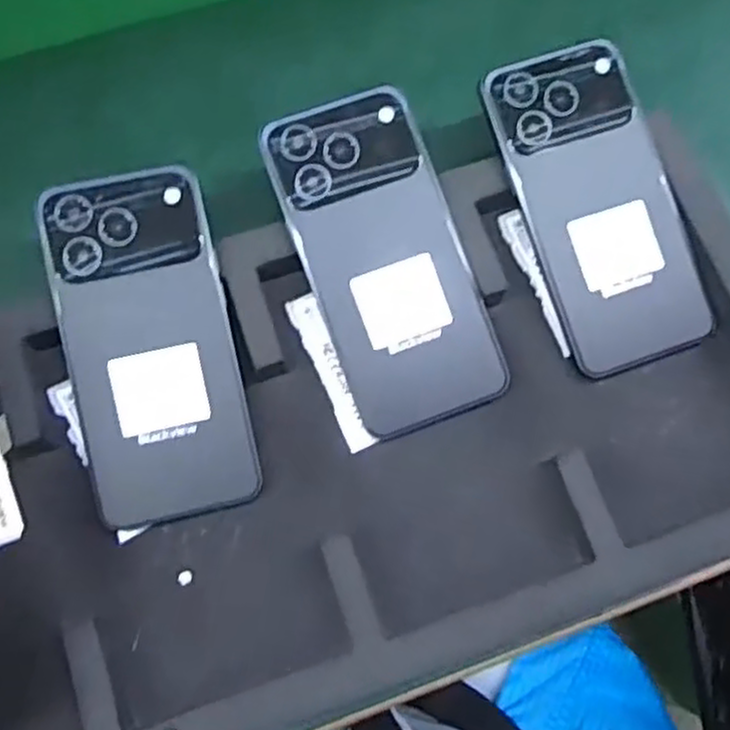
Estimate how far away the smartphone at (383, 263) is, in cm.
37.4
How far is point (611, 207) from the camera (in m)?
0.38
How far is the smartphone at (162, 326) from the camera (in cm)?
35.9
